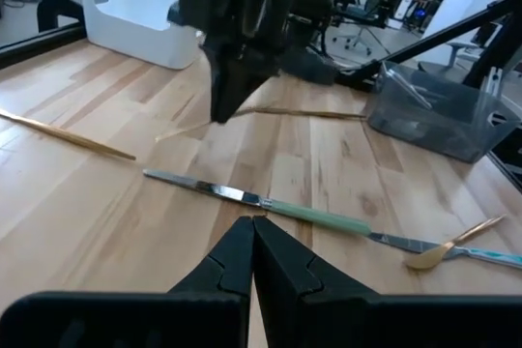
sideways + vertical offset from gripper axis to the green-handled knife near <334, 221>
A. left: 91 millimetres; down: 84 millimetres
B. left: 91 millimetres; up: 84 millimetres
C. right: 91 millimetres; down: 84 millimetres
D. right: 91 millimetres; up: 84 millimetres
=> C
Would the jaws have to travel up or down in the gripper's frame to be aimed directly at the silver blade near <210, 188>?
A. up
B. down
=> B
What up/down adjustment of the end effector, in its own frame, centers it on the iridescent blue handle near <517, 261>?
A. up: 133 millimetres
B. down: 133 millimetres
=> B
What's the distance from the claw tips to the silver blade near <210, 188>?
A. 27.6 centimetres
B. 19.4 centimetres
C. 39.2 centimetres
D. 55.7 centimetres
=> B
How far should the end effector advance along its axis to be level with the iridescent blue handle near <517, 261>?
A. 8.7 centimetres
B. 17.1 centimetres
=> B
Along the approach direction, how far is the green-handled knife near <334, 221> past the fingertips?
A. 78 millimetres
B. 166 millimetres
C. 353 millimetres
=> B
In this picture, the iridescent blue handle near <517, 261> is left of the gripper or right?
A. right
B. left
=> A
